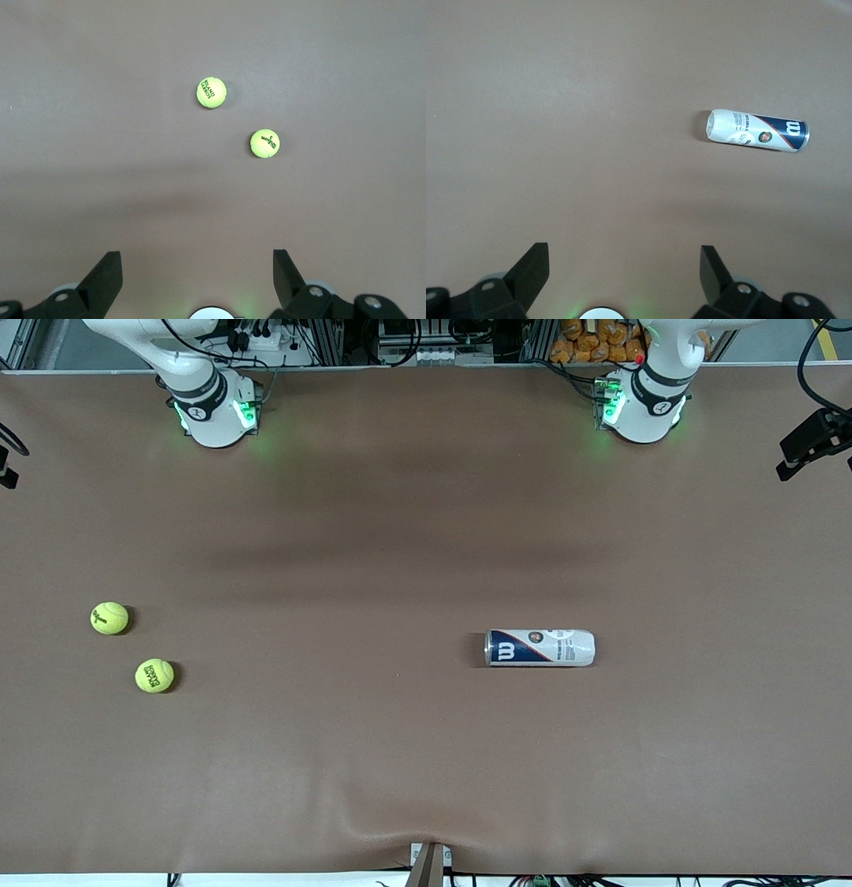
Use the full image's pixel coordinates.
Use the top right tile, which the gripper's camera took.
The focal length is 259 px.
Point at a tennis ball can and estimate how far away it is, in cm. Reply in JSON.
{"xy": [757, 131], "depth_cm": 56.8}
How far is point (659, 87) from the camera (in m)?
0.623
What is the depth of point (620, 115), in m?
0.632
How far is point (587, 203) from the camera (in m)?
0.664
